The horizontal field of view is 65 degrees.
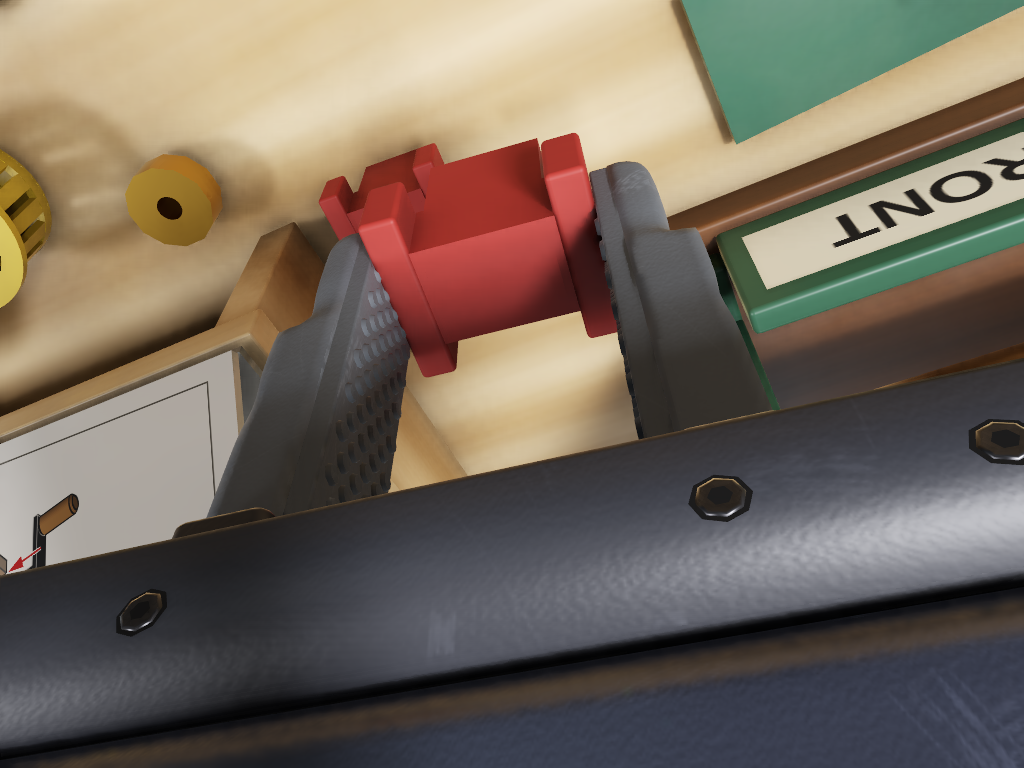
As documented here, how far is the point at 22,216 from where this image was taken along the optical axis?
0.915 ft

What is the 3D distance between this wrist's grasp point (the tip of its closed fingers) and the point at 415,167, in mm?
107

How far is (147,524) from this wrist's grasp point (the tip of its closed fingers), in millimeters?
139

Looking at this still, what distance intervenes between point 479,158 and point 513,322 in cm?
3.9

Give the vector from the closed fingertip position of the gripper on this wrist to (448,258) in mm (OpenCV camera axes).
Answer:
(-8, 5, -15)

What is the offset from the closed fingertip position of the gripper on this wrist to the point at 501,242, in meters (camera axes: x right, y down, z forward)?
(0.001, 0.002, -0.016)

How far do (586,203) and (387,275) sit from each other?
0.037 metres

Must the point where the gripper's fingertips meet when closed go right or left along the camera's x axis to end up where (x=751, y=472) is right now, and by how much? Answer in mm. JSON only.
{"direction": "right", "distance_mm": 22}

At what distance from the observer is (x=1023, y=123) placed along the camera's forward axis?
25.7 centimetres

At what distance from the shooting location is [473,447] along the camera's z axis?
0.374 meters

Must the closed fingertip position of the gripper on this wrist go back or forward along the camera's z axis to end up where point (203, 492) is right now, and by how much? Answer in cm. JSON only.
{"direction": "forward", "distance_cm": 6.7}

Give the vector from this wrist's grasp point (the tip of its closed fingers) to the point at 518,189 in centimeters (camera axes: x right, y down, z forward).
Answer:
(0.4, -0.9, -0.7)

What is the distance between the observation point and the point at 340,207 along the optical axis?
0.257 meters

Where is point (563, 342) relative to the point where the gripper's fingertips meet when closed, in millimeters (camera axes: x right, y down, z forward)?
(25, 9, 184)

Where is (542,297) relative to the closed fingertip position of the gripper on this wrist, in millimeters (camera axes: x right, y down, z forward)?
(8, 11, -9)

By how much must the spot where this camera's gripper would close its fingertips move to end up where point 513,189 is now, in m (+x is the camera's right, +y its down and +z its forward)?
(0.003, -0.009, -0.007)

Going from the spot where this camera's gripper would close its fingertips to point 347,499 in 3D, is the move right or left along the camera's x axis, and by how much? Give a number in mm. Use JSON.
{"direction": "left", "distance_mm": 19}

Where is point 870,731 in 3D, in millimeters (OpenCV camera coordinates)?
(20, 20, 45)

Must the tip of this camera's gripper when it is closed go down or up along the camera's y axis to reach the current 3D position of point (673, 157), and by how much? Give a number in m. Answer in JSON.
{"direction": "up", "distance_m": 0.055}

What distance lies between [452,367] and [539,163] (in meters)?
0.043
